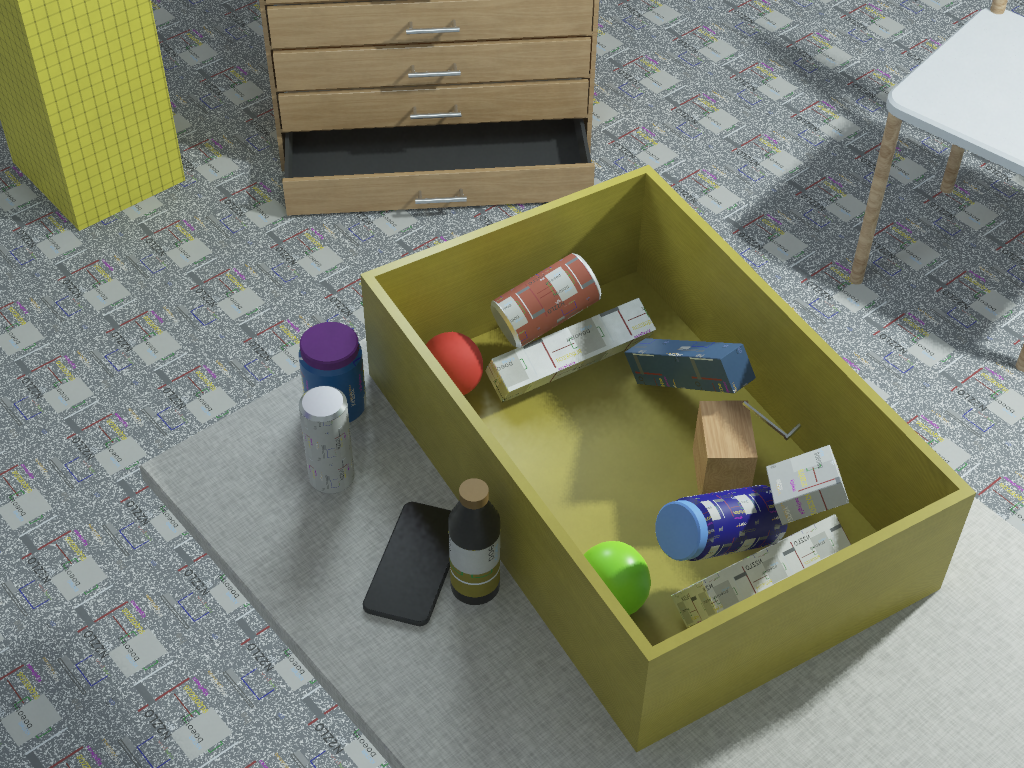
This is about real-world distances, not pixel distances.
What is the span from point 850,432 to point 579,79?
5.699 feet

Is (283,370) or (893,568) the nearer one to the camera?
(893,568)

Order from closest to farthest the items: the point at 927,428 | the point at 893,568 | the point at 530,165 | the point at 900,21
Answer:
1. the point at 893,568
2. the point at 927,428
3. the point at 530,165
4. the point at 900,21

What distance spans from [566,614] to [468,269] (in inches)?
18.61

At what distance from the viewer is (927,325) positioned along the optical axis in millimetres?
3073

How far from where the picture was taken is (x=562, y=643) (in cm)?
161.5

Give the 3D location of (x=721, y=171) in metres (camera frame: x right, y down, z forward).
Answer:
(0.466, -0.473, 3.394)

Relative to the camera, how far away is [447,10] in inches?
121.99

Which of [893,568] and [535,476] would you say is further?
[535,476]

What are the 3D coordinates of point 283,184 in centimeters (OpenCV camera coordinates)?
(-48.0, -41.9, 320.1)

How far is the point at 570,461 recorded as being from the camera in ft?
5.88

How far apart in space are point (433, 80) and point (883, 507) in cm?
181.0

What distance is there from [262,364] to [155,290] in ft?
1.04

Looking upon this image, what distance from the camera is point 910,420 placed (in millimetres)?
2900

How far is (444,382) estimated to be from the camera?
164.7 cm

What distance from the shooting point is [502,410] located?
1844 millimetres

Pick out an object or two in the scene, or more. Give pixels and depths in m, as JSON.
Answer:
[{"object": "phone", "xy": [412, 566], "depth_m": 1.680}]

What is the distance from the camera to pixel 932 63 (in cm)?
289.9
